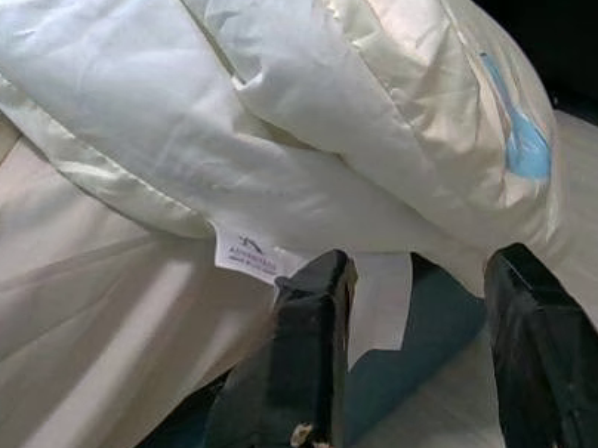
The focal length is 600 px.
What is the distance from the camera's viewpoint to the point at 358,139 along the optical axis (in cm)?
27.7

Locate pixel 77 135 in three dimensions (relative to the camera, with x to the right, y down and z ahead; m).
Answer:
(-0.105, -0.043, 0.298)

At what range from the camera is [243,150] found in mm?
286

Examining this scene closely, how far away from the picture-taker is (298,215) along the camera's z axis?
0.312 m

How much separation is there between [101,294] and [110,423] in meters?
0.080

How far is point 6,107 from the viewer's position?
1.015 feet

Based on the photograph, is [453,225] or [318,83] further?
[453,225]

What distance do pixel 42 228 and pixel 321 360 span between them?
0.860ft

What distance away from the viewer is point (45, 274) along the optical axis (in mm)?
307

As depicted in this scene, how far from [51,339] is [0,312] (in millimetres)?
30

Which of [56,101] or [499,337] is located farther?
[56,101]

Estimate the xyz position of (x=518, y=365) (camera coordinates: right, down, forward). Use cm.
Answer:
(3.1, 2.0, 8.2)

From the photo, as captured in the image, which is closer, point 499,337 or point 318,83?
point 499,337

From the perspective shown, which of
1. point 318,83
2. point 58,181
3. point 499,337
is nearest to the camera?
point 499,337

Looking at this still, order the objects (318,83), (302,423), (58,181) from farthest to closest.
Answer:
1. (58,181)
2. (318,83)
3. (302,423)

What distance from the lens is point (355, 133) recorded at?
274mm

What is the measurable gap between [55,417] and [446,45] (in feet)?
0.908

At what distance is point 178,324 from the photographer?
1.168ft

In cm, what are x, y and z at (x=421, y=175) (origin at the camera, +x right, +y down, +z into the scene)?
(6.0, -2.4, 29.0)

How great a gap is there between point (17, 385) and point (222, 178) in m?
0.148

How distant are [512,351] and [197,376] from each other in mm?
324

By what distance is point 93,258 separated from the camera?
1.041 ft

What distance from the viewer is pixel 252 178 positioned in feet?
0.967
